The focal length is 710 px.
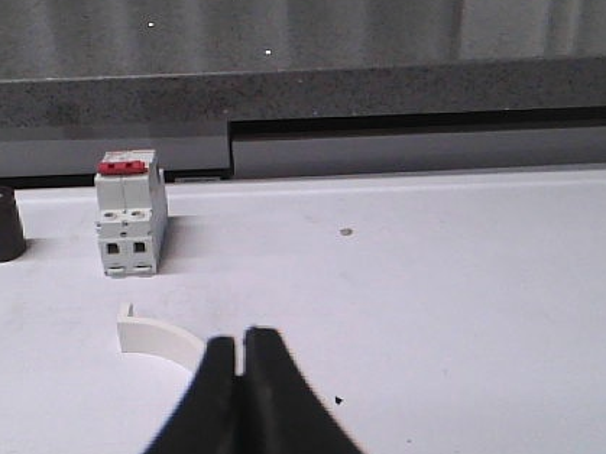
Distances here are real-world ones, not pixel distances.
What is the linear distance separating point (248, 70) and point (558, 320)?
0.275 meters

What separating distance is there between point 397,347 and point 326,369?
4.3 cm

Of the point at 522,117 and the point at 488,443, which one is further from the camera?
the point at 522,117

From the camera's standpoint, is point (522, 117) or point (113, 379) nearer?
point (113, 379)

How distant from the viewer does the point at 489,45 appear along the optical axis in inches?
22.25

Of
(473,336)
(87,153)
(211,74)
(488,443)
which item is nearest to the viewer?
(488,443)

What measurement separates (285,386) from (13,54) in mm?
575

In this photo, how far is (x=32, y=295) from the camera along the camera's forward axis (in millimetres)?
450

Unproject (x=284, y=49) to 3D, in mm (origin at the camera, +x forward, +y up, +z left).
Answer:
(576, 145, 15)

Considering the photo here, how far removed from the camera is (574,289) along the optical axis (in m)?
0.452

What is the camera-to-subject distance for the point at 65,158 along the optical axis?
567mm

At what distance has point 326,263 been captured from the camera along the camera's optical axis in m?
0.478

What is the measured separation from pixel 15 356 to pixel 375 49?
35.2cm

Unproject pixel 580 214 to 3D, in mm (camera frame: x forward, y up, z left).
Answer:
(530, 9, -196)

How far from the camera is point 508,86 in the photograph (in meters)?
0.541

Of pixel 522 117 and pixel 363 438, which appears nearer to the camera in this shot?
pixel 363 438

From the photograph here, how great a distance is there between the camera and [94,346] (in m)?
0.407

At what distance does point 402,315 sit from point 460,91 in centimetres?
19.9

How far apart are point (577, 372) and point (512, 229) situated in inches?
5.76

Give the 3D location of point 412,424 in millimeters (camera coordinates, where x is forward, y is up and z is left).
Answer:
(356, -95, -52)

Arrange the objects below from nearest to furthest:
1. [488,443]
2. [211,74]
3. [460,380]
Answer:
[488,443] → [460,380] → [211,74]

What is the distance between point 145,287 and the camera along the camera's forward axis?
1.505 ft

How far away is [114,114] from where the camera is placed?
0.540 meters
